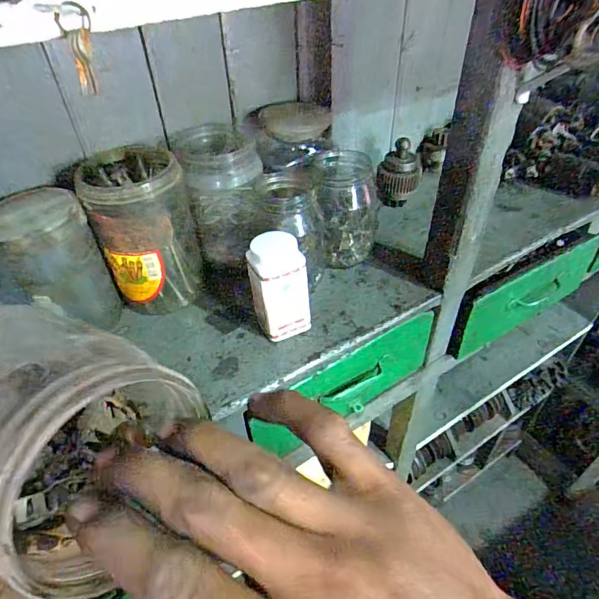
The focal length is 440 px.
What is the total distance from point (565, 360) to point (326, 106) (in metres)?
1.023

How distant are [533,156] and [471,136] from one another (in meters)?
0.380

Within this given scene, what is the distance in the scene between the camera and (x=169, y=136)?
493 mm

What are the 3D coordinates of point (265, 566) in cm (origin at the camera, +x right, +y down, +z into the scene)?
(-1.0, 8.2, 13.5)

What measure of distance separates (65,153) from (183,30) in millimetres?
174

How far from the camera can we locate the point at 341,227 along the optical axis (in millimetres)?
520

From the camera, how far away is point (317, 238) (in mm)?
494

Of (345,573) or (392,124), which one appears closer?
(345,573)

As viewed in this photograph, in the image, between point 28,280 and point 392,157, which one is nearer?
point 28,280

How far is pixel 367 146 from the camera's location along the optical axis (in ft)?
2.169

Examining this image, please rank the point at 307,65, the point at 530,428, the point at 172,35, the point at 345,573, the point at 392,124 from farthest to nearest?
the point at 530,428, the point at 392,124, the point at 307,65, the point at 172,35, the point at 345,573

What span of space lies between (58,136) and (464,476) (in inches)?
57.78

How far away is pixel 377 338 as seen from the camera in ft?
1.588

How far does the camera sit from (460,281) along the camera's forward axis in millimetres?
519

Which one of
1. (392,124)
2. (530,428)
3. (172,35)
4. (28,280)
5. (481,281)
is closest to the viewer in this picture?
(28,280)

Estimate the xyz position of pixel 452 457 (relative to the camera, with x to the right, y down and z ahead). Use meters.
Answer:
(0.397, 0.412, 1.140)

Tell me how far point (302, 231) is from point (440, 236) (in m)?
0.146

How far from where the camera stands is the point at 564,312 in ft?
3.624

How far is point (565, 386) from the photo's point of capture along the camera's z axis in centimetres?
141.3

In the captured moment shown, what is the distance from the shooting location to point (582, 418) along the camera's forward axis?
138.7cm

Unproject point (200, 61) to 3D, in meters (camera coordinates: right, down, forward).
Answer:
(-0.108, -0.258, 0.475)

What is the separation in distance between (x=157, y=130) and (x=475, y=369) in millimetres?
894

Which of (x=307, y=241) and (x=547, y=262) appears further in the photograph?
(x=547, y=262)
